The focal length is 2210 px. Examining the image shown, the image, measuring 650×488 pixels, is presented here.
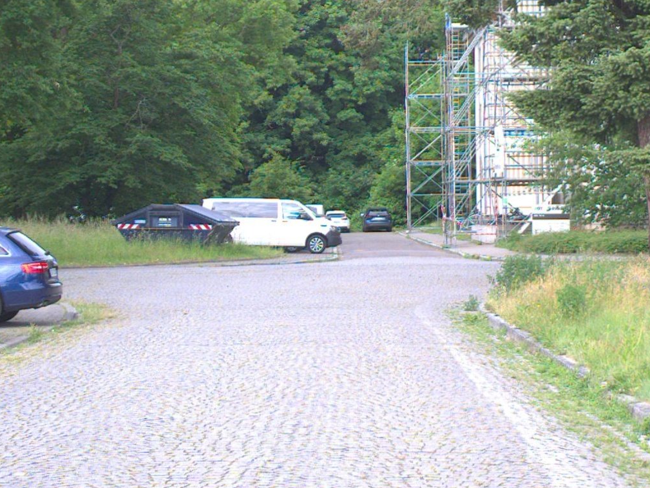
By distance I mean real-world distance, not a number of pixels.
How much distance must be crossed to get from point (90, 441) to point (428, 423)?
2.60 m

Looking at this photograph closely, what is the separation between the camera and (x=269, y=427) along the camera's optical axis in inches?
614

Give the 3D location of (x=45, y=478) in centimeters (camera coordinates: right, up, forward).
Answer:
(-162, -135, 1282)

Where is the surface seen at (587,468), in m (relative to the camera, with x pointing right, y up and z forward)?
(1.59, -1.35, 13.37)

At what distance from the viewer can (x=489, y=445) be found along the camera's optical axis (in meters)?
14.5

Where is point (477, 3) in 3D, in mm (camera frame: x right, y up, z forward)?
(2737, 4282, 39527)

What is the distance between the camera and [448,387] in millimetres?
20027

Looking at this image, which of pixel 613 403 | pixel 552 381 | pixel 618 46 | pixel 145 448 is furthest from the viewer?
pixel 618 46

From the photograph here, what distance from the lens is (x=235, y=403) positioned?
1750 centimetres

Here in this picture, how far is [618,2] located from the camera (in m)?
36.7

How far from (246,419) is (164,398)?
2019 millimetres

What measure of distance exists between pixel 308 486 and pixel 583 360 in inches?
397

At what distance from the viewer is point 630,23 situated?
122ft

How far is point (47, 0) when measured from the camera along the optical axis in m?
79.8

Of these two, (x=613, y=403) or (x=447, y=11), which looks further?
(x=447, y=11)

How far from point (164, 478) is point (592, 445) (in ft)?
11.2

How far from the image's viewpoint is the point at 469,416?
16.6 m

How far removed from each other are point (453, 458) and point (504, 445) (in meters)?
0.80

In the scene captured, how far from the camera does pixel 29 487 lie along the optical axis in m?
12.5

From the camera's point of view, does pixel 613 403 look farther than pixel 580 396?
No

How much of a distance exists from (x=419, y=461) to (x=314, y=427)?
2.13m

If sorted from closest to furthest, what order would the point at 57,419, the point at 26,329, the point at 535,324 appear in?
the point at 57,419
the point at 535,324
the point at 26,329
